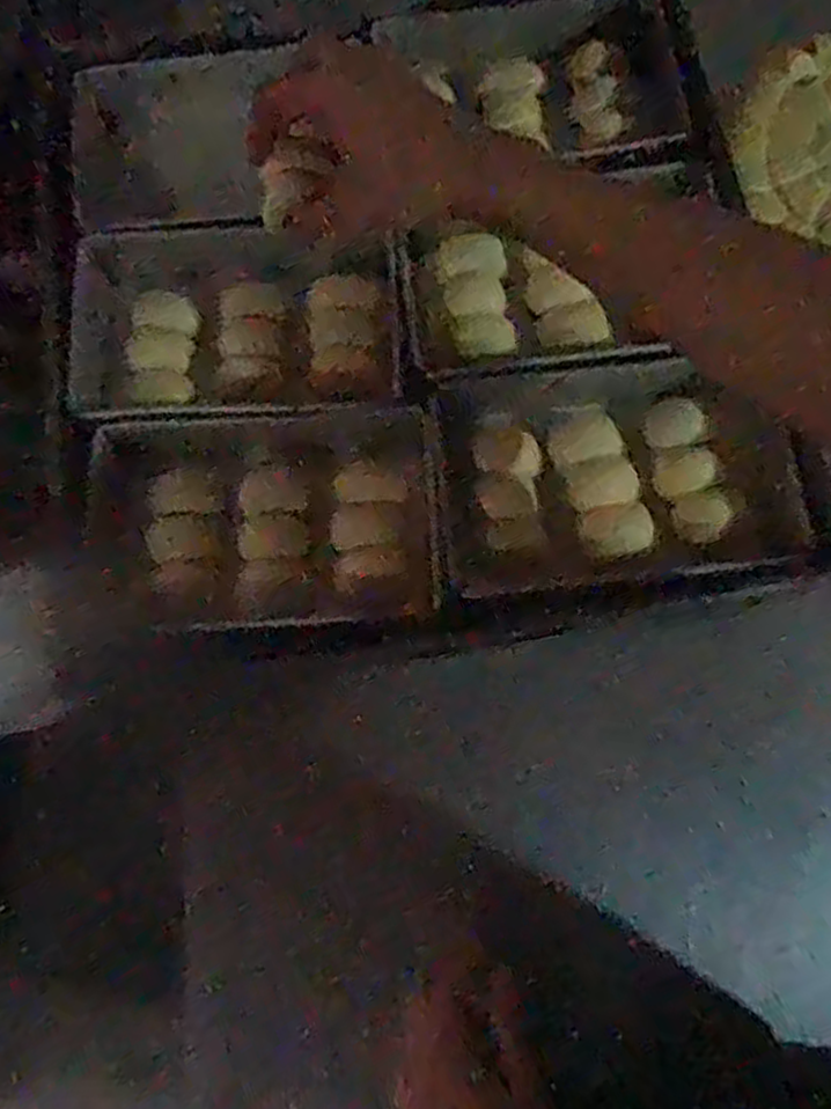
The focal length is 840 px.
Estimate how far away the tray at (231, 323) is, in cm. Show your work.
Edge pixels: (70, 331), (392, 311)
True span ≈ 21.4 cm
Span in the image = sqrt((392 - 70)^2 + (331 - 311)^2) = 323 px
Distance from the camera = focal length * true span / span in the image = 840 * 21.4 / 323 = 55.7 cm
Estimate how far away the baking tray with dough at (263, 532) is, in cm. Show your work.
Edge pixels: (87, 530), (440, 510)
True span ≈ 21.8 cm
Span in the image = sqrt((440 - 87)^2 + (530 - 510)^2) = 354 px
Distance from the camera = focal length * true span / span in the image = 840 * 21.8 / 354 = 51.7 cm
